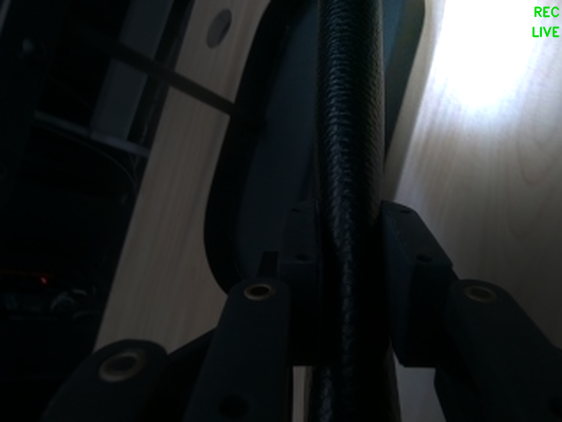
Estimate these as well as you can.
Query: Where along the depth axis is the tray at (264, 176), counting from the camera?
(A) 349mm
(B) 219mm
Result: (A)
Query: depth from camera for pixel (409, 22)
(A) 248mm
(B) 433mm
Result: (A)
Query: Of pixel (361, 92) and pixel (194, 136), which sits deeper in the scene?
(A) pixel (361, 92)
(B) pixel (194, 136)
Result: (B)
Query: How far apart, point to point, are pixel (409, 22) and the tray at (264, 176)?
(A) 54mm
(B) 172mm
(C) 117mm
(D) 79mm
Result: (B)
